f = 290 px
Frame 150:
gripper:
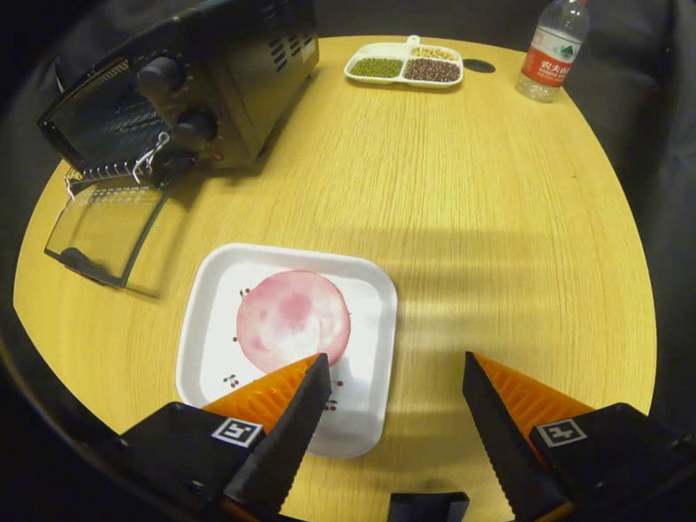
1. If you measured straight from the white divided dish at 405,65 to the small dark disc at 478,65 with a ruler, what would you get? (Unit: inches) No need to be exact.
around 5 in
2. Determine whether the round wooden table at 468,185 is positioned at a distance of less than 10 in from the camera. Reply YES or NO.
YES
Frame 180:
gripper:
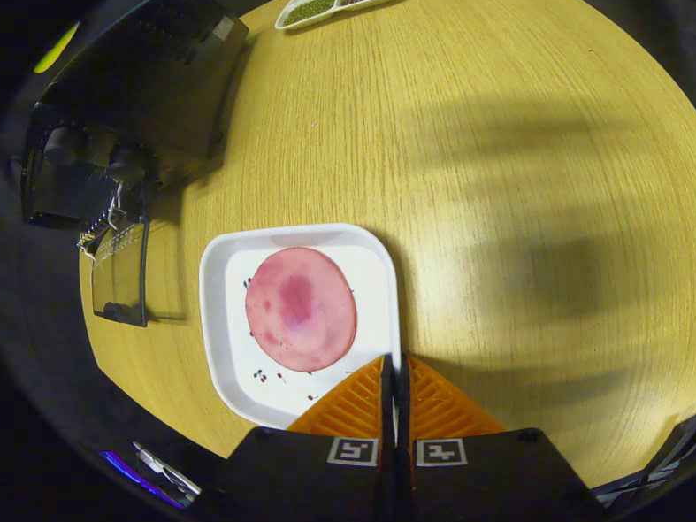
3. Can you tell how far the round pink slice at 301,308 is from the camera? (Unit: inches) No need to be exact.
around 6 in
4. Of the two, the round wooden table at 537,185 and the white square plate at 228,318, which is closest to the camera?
the round wooden table
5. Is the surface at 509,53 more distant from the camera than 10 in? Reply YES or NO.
NO
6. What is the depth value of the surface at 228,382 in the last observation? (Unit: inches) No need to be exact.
around 7 in
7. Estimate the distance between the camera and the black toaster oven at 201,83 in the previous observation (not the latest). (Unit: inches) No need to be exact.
around 6 in
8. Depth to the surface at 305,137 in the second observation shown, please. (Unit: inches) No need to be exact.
around 7 in
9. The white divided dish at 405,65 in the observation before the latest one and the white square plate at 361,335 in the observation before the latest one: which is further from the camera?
the white divided dish
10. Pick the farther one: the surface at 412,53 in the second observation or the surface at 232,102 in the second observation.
the surface at 232,102 in the second observation
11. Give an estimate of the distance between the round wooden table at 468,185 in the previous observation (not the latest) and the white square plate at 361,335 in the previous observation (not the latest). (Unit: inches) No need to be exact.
around 6 in
